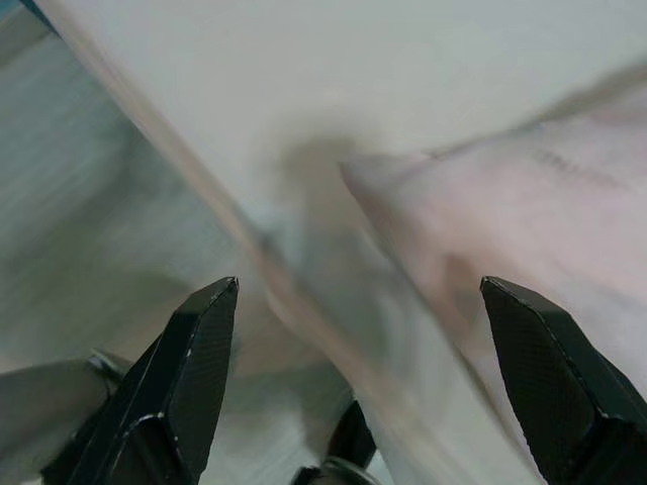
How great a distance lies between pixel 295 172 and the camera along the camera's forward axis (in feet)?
0.743

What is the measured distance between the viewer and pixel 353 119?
231 millimetres

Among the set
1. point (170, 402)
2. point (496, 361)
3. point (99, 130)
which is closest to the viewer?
point (170, 402)

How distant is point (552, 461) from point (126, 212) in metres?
0.863

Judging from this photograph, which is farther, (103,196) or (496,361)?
(103,196)

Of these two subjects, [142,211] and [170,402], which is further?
[142,211]

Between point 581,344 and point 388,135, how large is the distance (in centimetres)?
16.4

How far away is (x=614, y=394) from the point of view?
2.68 inches

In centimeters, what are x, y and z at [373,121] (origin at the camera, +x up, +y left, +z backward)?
(6.4, -2.8, -22.8)

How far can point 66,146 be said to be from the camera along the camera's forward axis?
85.2 cm

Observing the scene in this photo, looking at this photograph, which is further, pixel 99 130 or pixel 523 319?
pixel 99 130

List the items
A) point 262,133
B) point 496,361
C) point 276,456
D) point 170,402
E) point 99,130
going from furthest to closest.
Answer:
point 99,130 > point 276,456 > point 262,133 > point 496,361 > point 170,402

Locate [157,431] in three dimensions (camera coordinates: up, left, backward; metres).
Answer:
(-0.032, 0.027, -0.066)

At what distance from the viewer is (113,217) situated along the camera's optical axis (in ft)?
2.680

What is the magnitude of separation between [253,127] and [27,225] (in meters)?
0.814

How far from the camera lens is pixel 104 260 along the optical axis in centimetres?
80.5

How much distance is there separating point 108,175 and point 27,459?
0.670m

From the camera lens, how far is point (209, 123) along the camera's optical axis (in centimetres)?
24.5

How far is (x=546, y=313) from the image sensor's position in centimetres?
8.4

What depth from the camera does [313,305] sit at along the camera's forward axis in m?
0.205

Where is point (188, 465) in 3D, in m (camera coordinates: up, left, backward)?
(-0.041, 0.024, -0.073)

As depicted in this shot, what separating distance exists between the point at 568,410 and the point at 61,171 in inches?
38.68

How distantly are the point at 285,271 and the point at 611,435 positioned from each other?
0.160m
